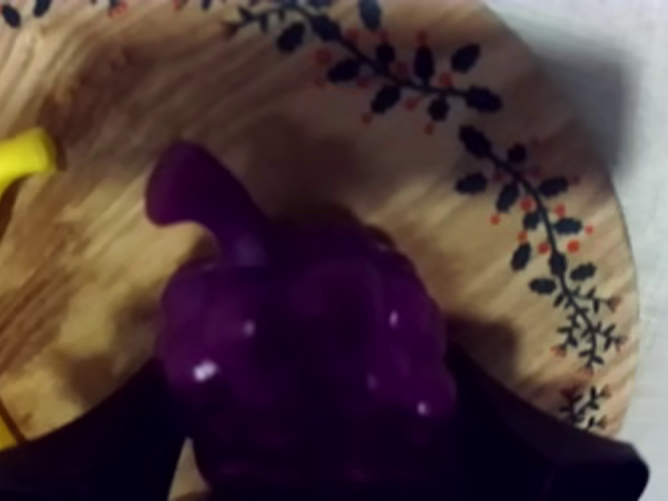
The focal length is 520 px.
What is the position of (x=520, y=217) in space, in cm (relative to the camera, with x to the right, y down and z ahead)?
(4.8, -0.8, 12.5)

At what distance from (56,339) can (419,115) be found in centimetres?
13.4

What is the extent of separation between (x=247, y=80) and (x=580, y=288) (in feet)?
0.339

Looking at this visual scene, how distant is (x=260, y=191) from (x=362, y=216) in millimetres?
27

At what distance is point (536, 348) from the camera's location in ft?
0.461

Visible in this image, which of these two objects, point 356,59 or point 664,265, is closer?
point 356,59

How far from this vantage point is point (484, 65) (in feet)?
0.364

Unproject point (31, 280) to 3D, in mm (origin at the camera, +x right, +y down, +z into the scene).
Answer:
(-98, 10, 146)

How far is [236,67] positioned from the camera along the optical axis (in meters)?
0.117

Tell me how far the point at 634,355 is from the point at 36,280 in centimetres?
19.0

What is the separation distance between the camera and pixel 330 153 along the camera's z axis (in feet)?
0.409

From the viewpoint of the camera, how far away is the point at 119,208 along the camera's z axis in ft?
0.447

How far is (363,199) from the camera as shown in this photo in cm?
12.9

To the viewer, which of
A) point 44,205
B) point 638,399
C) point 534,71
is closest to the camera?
point 534,71

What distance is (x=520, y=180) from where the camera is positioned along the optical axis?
12.1cm

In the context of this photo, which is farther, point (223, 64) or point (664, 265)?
point (664, 265)

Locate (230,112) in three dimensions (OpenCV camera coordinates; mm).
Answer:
(-25, -34, 122)

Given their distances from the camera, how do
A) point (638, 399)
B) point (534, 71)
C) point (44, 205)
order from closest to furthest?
point (534, 71)
point (44, 205)
point (638, 399)

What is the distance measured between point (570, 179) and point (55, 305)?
15.7 cm

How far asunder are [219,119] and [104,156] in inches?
1.39

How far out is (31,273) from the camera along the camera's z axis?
0.145 m

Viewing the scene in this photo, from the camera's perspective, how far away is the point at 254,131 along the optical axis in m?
0.124

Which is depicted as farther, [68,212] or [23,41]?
[68,212]
